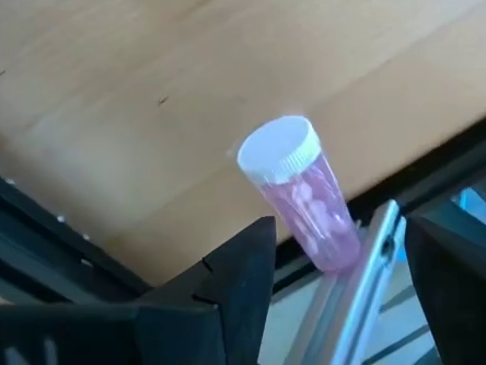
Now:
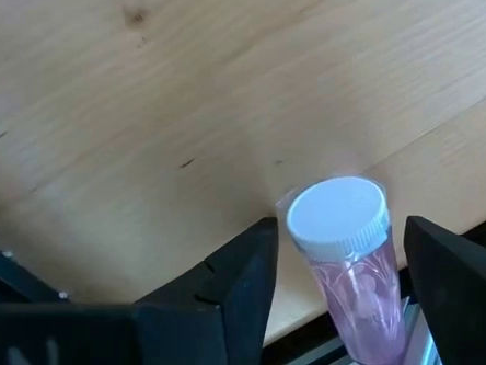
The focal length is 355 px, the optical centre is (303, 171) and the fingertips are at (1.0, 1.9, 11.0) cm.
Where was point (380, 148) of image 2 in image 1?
[324, 88]
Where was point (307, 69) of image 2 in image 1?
[259, 18]
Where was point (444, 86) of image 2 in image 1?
[376, 34]
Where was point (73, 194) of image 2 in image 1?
[64, 128]
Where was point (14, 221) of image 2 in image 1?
[14, 153]
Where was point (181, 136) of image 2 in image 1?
[156, 76]
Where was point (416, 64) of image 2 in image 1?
[351, 14]
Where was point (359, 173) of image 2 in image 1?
[304, 111]
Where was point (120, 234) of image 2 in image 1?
[108, 164]
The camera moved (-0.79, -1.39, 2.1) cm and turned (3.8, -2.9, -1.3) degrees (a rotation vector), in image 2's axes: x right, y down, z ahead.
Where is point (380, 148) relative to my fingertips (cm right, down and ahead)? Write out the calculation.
In image 1: (324, 88)
Lens distortion: small
Without the rotation = (324, 88) rotated by (-3.8, 2.9, 1.3) degrees = (343, 113)
Parallax in x = 343 - 380 = -37 px
Pixels from centre = 343 - 303 = 40 px
Depth = (focal length * move right - pixels from centre * move ahead) / parallax = (355 * (-0.79) - 40 * 2.1) / (-37) = (-280.45 - 84) / (-37) = -364.45 / (-37) = 9.8 cm
Right of the camera = (x - centre x) * depth / focal length = (380 - 303) * 9.8 / 355 = 2.1 cm
Down from the camera = (y - centre y) * depth / focal length = (148 - 171) * 9.8 / 355 = -0.6 cm
From the fingertips = (right, down, depth) - fingertips = (2.1, -0.6, 9.8) - (1.0, 1.9, 11.0) = (1.1, -2.5, -1.2) cm
Between the fingers? no
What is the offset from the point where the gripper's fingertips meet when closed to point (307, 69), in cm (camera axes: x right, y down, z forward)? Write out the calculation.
In image 1: (259, 18)
Lens distortion: small
Without the rotation = (259, 18) rotated by (-3.8, 2.9, 1.3) degrees = (281, 45)
Parallax in x = 281 - 307 = -26 px
Pixels from centre = 281 - 303 = -22 px
Depth = (focal length * move right - pixels from centre * move ahead) / parallax = (355 * (-0.79) - (-22) * 2.1) / (-26) = (-280.45 - (-46.2)) / (-26) = -234.25 / (-26) = 9.0 cm
Right of the camera = (x - centre x) * depth / focal length = (307 - 303) * 9.0 / 355 = 0.1 cm
Down from the camera = (y - centre y) * depth / focal length = (69 - 171) * 9.0 / 355 = -2.6 cm
From the fingertips = (right, down, depth) - fingertips = (0.1, -2.6, 9.0) - (1.0, 1.9, 11.0) = (-0.9, -4.5, -2.0) cm
Between the fingers? no
